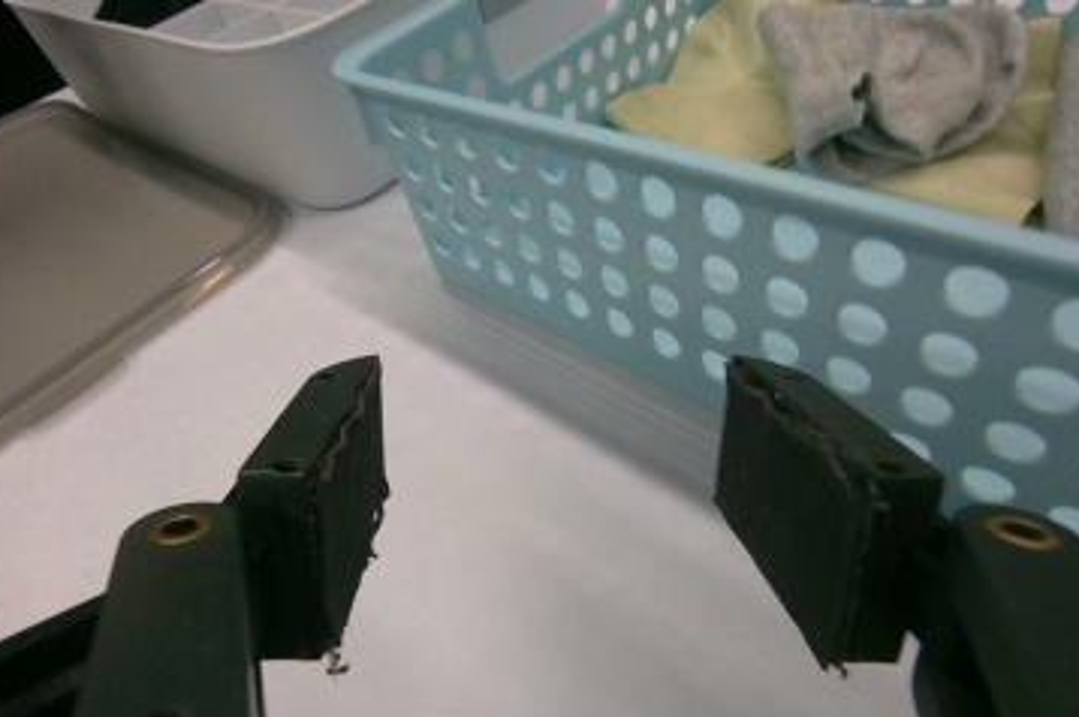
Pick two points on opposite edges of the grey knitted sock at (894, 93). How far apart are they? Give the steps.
Physical size ≈ 7.2 cm
Edges: (784, 92), (1013, 96)
Size in the image = √((1013 − 784)² + (96 − 92)²) = 229 px
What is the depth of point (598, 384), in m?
0.198
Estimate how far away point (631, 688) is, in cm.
13.9
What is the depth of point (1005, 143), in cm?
21.9
